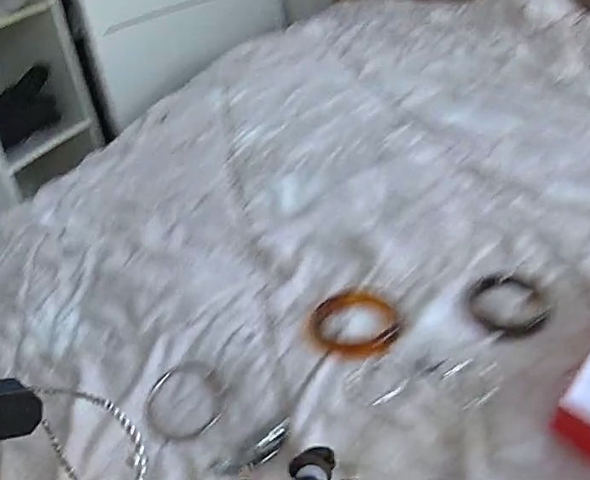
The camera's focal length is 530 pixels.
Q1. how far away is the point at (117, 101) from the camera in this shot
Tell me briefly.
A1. Relative to the camera, the point at (117, 101) sits at a depth of 1393mm.

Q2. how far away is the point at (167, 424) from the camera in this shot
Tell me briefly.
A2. Relative to the camera, the point at (167, 424) sits at a depth of 385mm.

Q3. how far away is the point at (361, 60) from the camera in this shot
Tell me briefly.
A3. Relative to the camera, the point at (361, 60) sits at a depth of 1164mm.

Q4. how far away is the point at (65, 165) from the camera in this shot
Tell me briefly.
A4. Relative to the camera, the point at (65, 165) sits at a depth of 1481mm.

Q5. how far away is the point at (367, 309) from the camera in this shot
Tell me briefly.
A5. Relative to the camera, the point at (367, 309) sits at a depth of 450mm.

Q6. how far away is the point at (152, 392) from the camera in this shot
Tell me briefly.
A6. Relative to the camera, the point at (152, 392) sits at a depth of 411mm.

